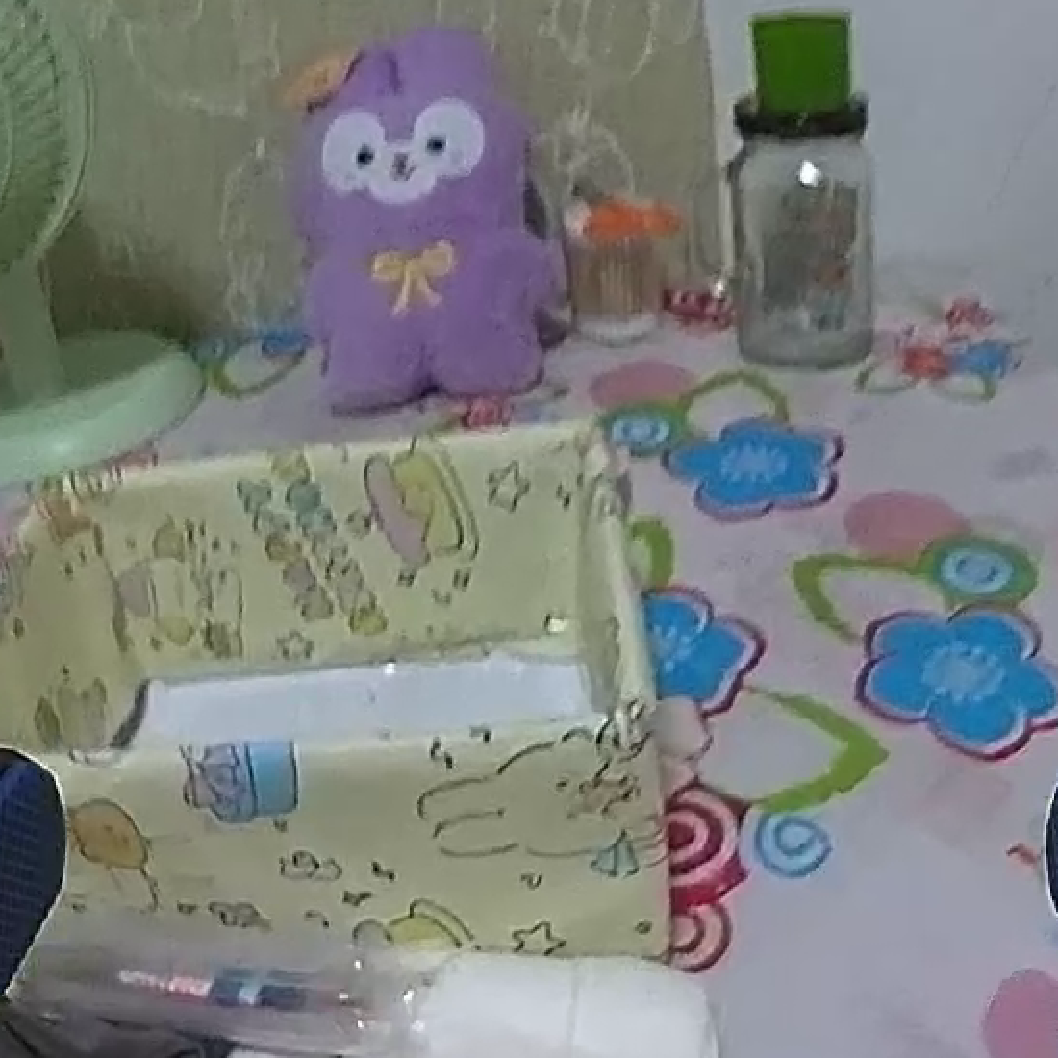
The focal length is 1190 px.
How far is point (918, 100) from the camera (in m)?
0.711
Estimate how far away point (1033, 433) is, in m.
0.544
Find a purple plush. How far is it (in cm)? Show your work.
Pixel: (429, 279)
Edges: (299, 233), (524, 204)
Span in the image = sqrt((524 - 299)^2 + (233 - 204)^2) = 227 px
Actual span ≈ 12.6 cm
Depth = focal length * actual span / span in the image = 1190 * 12.6 / 227 = 66.1 cm
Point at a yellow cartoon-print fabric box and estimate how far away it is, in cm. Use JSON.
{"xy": [516, 835], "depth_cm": 27.1}
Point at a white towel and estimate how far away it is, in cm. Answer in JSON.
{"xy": [526, 1035], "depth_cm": 25.5}
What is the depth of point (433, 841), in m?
0.270
